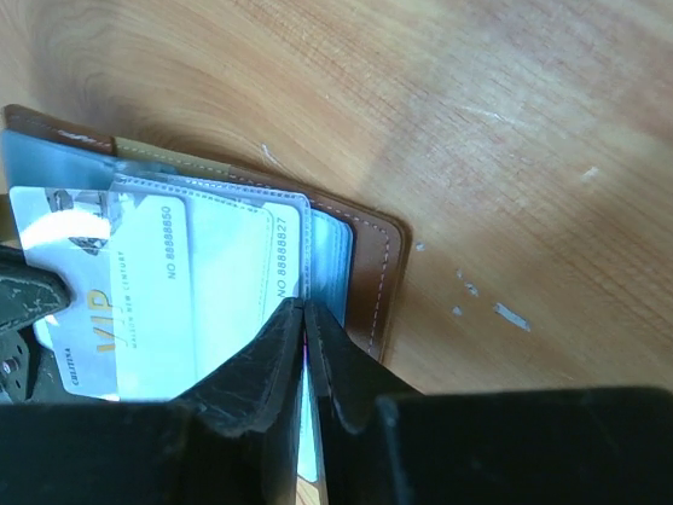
[request] Work out how far the credit cards at 150,306 is from the camera's viewpoint. Use millimetres. Leave out the unit.
[reply] 167
[request] Is it more than 50 mm from the camera to point 260,405? True or false?
[reply] True.
[request] how far away is point 308,336 from the camera in this shot
Use millimetres. Leave out the unit.
[reply] 118
